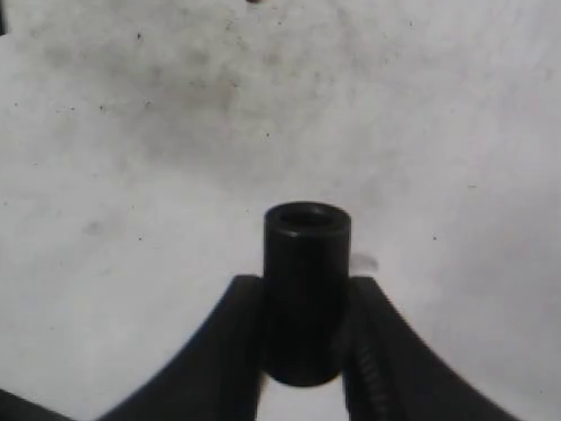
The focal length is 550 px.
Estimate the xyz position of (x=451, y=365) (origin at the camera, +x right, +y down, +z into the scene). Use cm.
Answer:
(10.4, 9.4, 34.0)

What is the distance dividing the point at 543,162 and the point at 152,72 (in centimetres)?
26.7

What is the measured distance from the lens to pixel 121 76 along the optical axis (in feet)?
1.276

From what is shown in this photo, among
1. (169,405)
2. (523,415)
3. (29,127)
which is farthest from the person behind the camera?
(29,127)

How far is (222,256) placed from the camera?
1.218 ft

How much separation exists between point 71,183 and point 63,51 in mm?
96

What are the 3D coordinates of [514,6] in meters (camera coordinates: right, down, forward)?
(0.151, -0.131, 0.339)

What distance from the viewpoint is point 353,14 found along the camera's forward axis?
35.9cm

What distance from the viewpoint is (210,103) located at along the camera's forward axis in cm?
37.6

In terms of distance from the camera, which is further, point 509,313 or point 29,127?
point 29,127

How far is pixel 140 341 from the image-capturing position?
37.9 cm

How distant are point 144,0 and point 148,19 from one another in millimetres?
15

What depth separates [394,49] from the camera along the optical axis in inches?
13.91

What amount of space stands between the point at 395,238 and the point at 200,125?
0.152 meters

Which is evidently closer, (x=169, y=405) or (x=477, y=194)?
(x=169, y=405)

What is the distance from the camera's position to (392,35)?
35.4 cm

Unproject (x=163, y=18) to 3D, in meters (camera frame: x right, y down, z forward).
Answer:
(-0.083, -0.136, 0.384)

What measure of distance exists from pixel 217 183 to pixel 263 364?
264 millimetres

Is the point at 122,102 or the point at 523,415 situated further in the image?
the point at 122,102

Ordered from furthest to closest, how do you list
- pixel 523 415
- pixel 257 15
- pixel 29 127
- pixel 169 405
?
pixel 29 127 → pixel 257 15 → pixel 523 415 → pixel 169 405

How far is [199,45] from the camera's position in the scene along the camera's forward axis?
0.379 m

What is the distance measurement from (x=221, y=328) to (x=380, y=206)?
0.883ft

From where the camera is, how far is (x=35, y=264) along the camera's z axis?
39.6 cm
